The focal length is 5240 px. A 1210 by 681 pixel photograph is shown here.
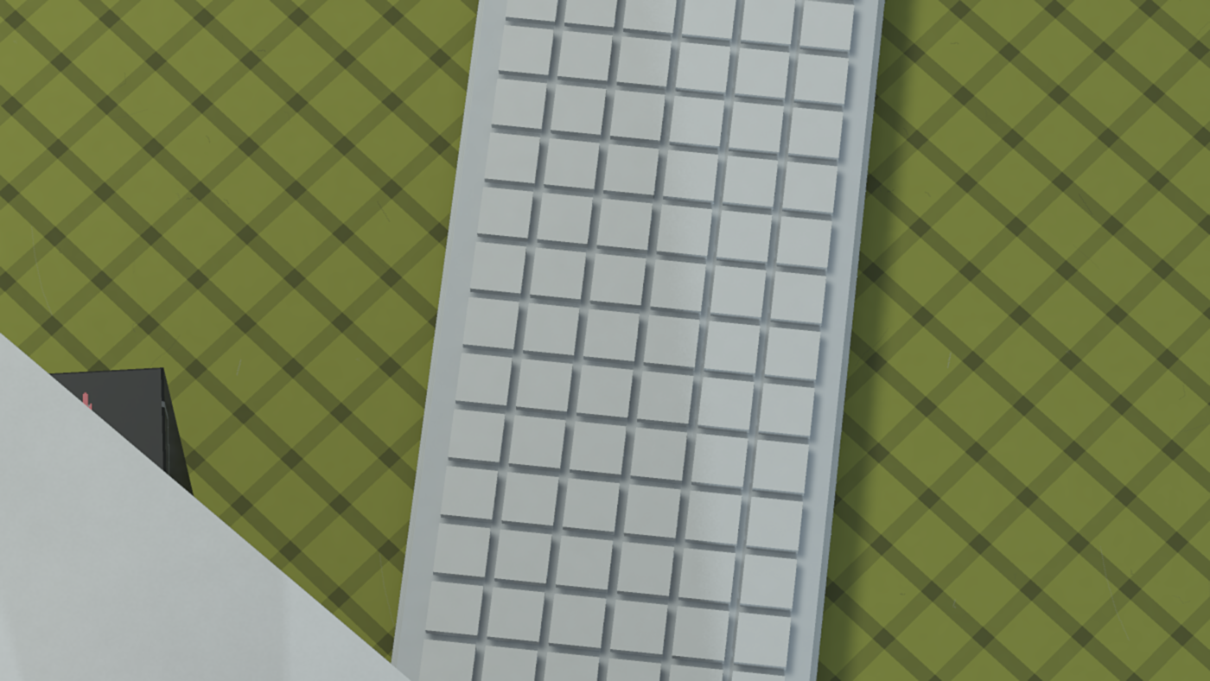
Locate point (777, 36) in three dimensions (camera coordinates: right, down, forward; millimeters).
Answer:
(55, -97, 1679)

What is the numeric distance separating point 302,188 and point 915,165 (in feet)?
0.647

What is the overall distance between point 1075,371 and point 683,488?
5.24 inches

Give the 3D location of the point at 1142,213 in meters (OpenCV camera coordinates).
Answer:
(0.172, -0.040, 1.675)

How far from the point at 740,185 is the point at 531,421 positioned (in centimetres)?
10.3

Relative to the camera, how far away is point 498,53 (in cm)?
168.1

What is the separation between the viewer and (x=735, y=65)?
1.679 meters

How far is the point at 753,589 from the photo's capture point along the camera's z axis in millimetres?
1609

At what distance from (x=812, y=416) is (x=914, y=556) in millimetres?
54

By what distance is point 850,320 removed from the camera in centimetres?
164.7

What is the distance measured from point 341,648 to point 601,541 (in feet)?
2.097

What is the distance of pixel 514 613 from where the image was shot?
63.25 inches

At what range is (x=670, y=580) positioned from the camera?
5.283 ft

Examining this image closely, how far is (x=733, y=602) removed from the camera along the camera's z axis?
1610mm

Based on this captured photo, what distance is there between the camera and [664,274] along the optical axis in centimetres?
164.8

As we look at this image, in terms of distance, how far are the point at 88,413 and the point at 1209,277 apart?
0.732 metres

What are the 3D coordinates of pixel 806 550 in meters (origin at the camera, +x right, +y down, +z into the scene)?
(0.062, 0.065, 1.617)

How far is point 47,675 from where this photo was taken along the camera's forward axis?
3.203ft
